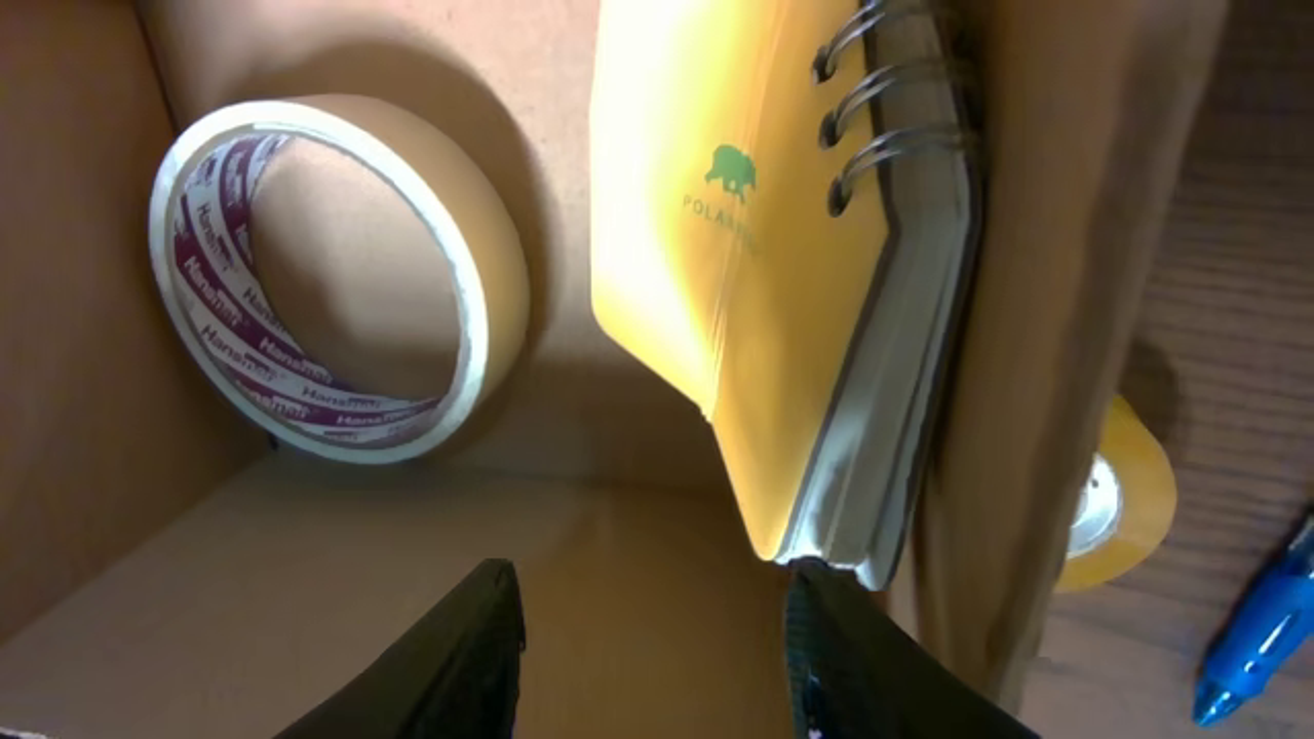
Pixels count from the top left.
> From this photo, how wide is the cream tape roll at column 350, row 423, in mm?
87
